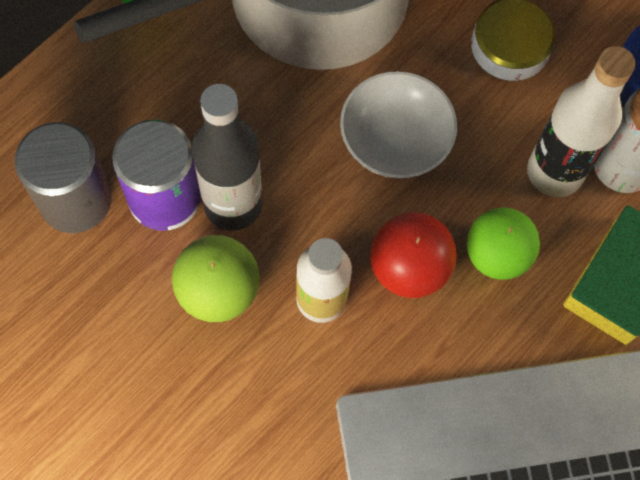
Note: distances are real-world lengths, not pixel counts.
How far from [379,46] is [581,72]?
218mm

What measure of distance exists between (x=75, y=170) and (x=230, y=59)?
24.6cm

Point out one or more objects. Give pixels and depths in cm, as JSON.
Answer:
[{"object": "bowl", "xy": [398, 124], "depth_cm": 116.2}, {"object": "can", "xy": [157, 174], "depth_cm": 102.3}]

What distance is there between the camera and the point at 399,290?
1.058 m

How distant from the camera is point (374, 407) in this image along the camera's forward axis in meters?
1.054

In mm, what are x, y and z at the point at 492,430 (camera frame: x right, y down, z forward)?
(163, 180, 1050)

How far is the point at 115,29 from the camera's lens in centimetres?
105.0

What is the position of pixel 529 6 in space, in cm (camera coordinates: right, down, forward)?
(22.2, -24.7, 117.8)

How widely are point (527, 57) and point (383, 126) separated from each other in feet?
0.543

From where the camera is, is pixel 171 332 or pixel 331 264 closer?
pixel 331 264

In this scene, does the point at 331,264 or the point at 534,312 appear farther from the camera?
the point at 534,312

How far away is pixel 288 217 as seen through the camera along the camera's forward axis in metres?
1.129

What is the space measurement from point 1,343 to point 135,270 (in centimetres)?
14.6

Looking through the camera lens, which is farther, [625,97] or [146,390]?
[625,97]

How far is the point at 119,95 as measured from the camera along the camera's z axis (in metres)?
1.171

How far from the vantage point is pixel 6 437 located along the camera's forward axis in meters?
1.048

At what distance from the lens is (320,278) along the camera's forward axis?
98.9 cm

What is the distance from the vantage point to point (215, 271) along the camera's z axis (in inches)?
40.46
